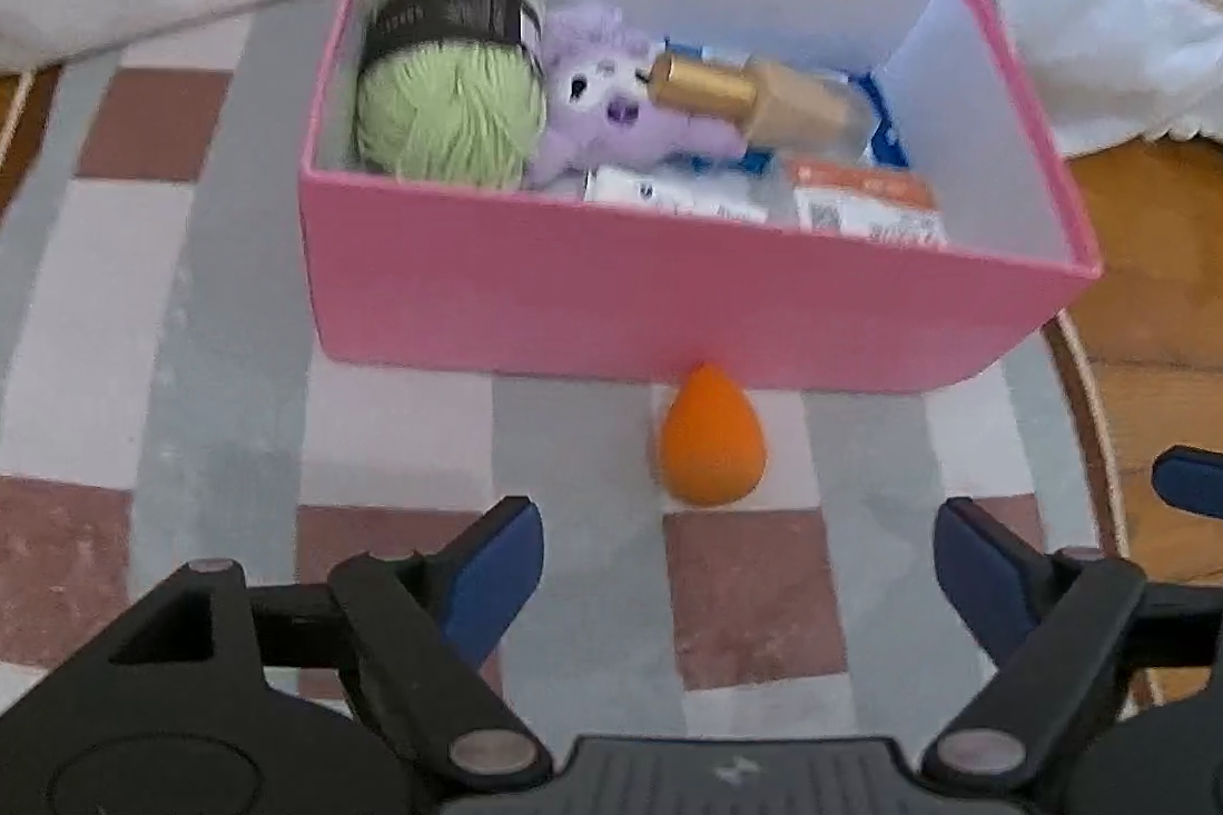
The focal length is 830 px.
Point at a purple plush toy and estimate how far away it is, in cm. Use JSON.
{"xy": [602, 93], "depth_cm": 34.9}
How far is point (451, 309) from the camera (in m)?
0.263
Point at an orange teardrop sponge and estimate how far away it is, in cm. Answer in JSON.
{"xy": [708, 440], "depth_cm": 29.2}
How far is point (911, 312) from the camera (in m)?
0.303
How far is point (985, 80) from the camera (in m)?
0.374
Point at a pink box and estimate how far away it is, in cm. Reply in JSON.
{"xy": [678, 298], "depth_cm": 27.4}
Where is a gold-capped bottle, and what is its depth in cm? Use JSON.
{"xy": [756, 100], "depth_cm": 36.4}
